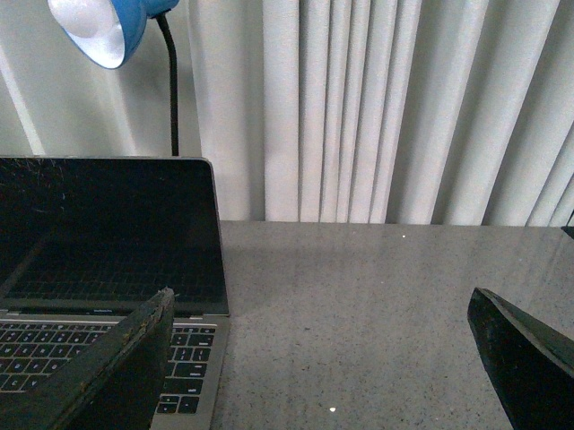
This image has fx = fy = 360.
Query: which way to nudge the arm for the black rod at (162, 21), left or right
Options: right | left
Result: left
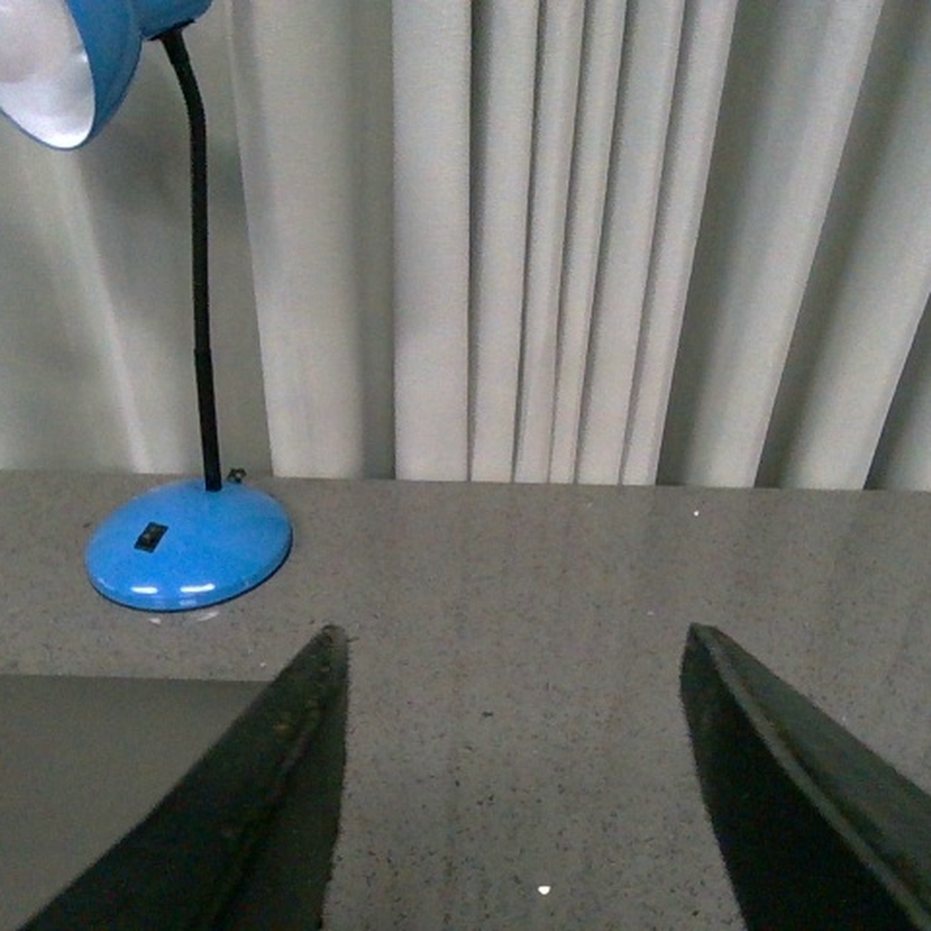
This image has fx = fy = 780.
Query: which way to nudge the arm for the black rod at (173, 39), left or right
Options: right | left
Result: left
